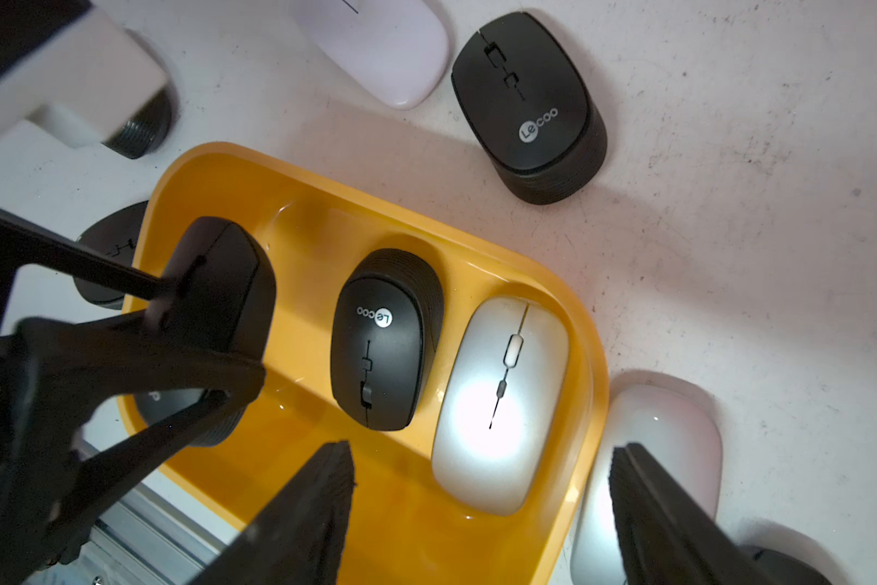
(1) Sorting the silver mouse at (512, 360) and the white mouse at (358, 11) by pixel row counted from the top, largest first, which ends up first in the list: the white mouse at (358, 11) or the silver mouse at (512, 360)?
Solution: the silver mouse
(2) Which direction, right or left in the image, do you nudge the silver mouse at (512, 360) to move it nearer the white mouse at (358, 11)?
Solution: left
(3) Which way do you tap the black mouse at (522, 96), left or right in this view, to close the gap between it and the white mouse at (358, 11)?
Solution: left
